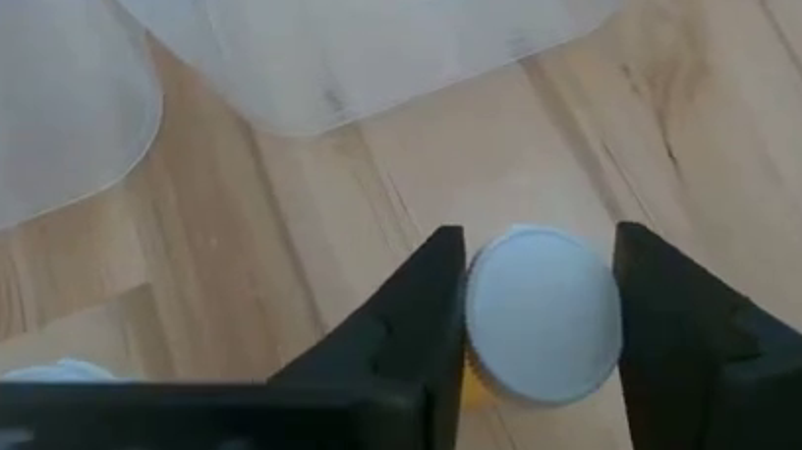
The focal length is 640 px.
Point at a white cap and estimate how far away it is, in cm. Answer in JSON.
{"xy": [541, 301], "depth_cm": 9.2}
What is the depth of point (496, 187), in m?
0.168
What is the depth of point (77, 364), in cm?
14.5
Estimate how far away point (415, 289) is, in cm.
7.9
